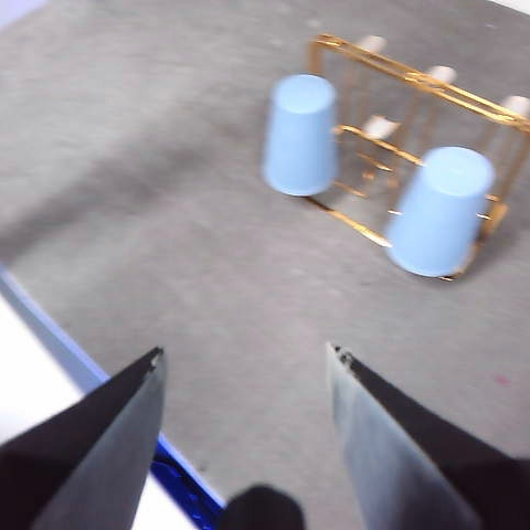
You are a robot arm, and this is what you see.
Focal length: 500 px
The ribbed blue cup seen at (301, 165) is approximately 2.7 inches in width.
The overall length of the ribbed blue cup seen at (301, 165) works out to 5.0 inches.
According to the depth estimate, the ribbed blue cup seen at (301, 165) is 20.5 inches from the camera.
